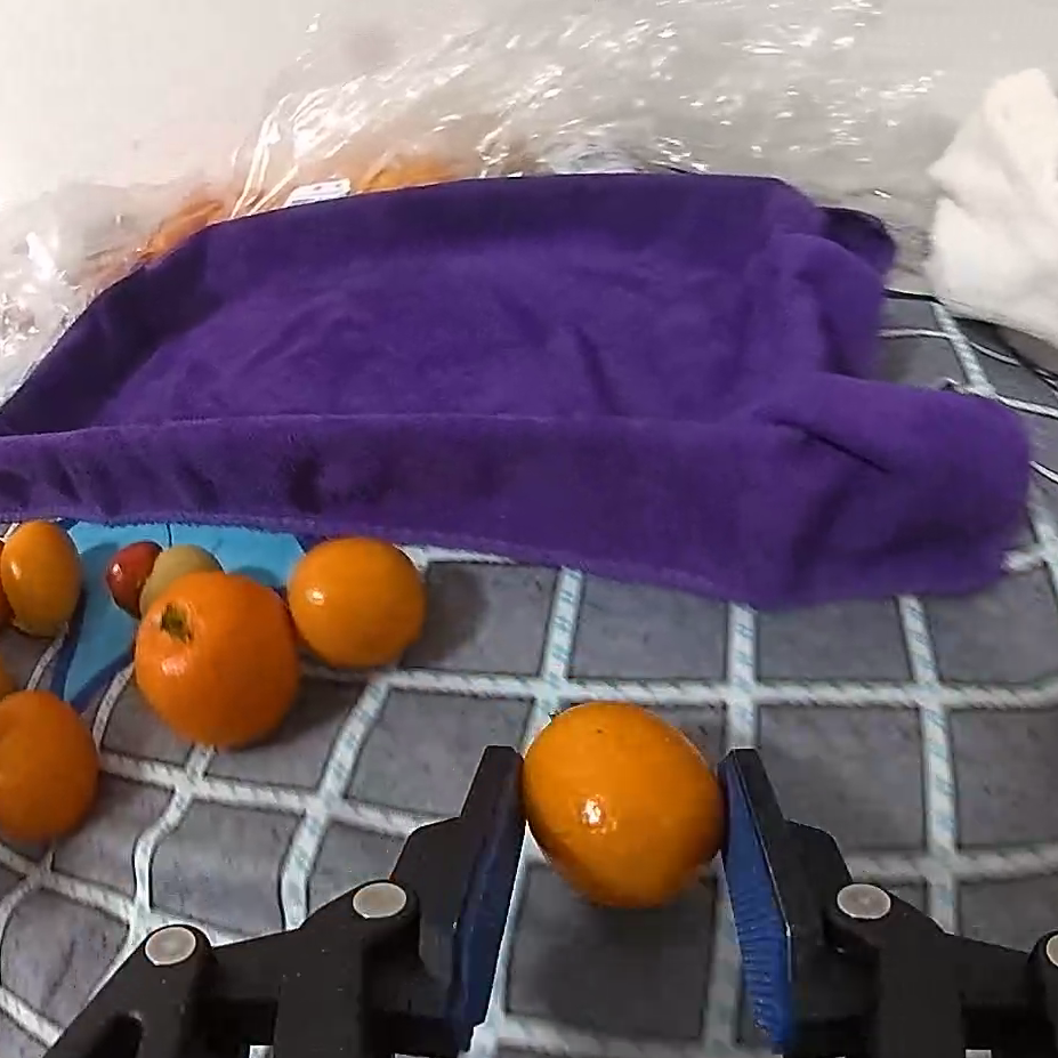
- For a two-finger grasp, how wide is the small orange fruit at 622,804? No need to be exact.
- 3 cm.
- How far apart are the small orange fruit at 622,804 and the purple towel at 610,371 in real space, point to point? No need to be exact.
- 17 cm.
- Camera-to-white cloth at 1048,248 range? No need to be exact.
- 20 cm.
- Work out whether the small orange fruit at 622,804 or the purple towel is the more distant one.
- The purple towel.
